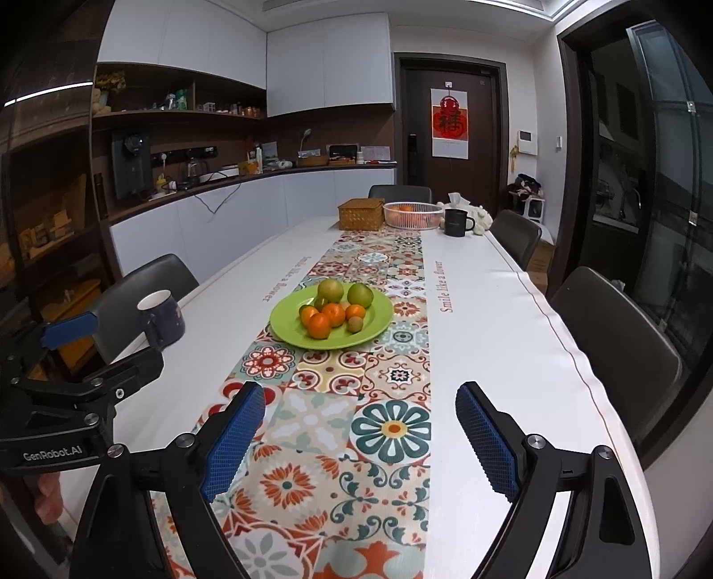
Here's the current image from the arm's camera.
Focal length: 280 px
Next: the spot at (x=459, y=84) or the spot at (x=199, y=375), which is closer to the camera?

The spot at (x=199, y=375)

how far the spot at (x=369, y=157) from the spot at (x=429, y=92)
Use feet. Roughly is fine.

3 feet

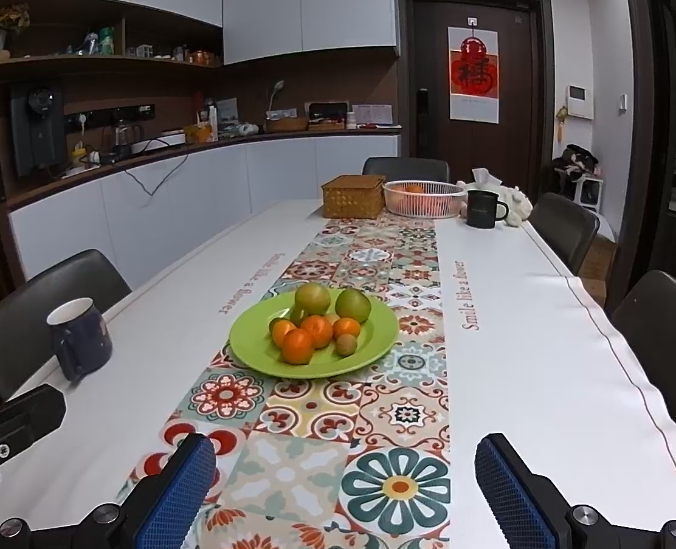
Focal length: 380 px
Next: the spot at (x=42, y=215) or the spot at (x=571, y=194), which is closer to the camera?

The spot at (x=42, y=215)

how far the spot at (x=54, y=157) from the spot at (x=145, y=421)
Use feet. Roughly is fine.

5 feet

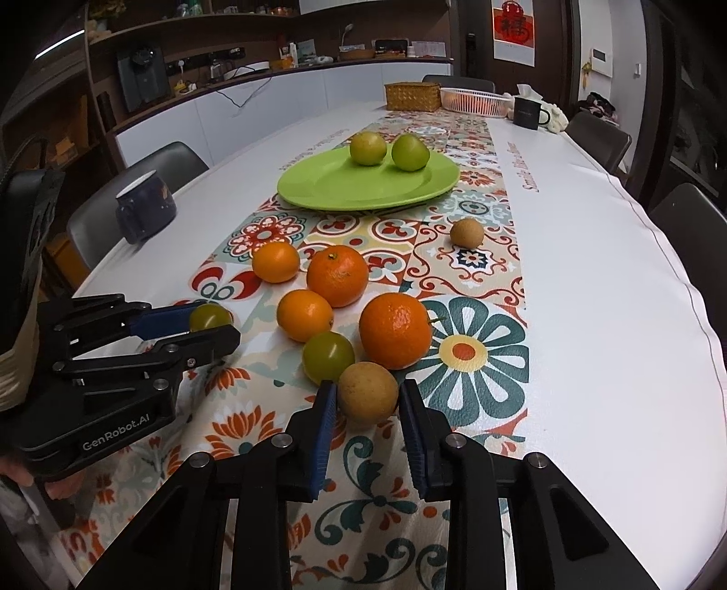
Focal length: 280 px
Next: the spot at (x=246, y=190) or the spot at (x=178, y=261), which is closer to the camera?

The spot at (x=178, y=261)

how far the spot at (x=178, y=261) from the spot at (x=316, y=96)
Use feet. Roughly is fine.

6 feet

